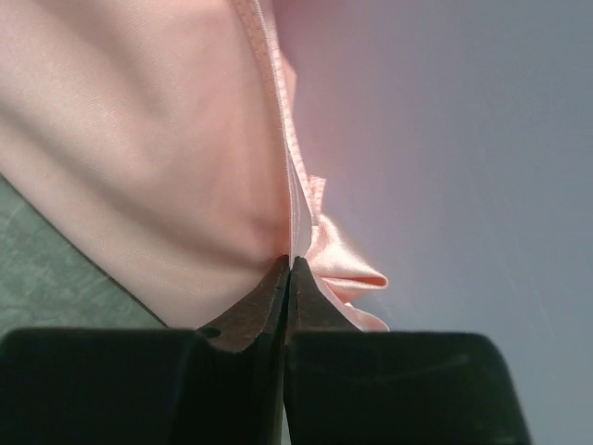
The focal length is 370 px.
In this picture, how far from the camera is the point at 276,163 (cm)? 15.6 cm
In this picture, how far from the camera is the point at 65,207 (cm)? 11.9 cm
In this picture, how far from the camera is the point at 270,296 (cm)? 10.0 cm
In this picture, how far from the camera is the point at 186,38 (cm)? 13.2 cm
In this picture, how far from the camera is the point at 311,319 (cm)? 8.4 cm
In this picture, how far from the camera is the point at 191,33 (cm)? 13.2 cm
